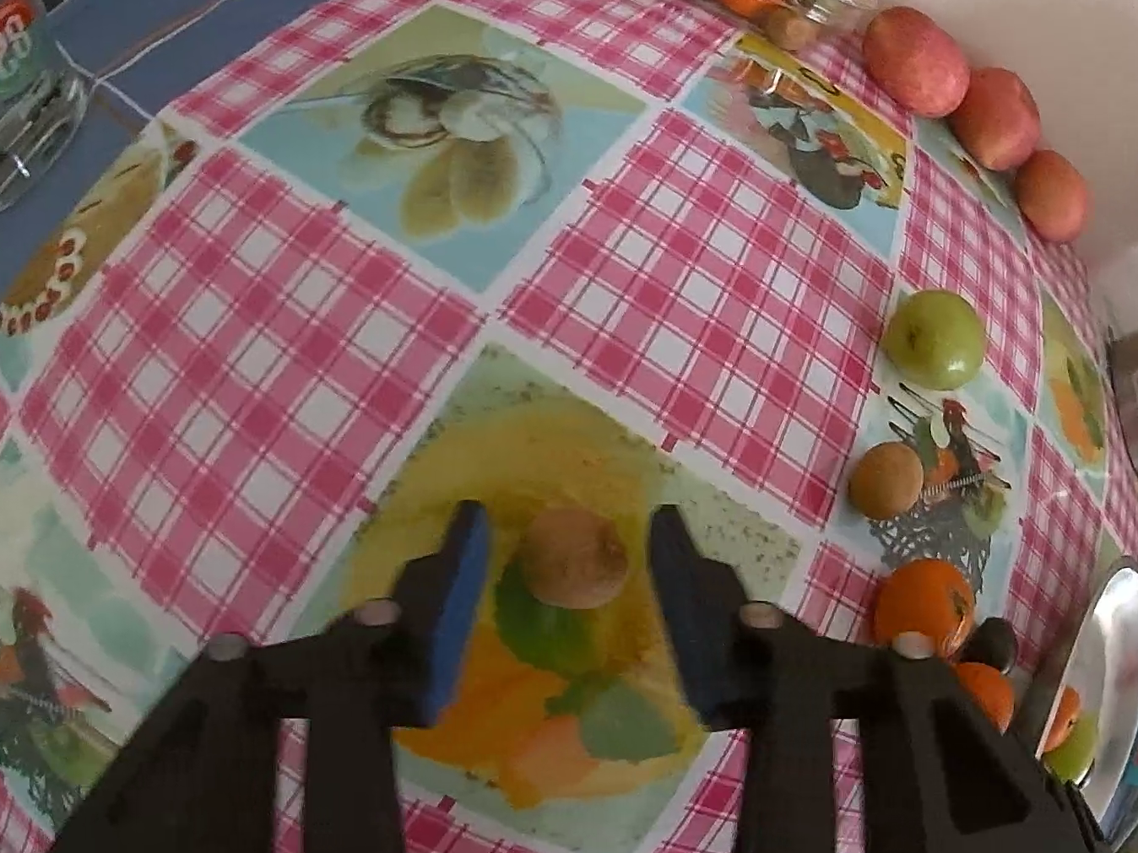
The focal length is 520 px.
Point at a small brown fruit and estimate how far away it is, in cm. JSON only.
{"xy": [577, 558], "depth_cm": 11.2}
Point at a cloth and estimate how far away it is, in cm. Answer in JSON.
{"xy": [319, 310], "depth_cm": 13.8}
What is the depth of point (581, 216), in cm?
16.7
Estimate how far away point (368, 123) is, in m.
0.162
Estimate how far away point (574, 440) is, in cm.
14.1
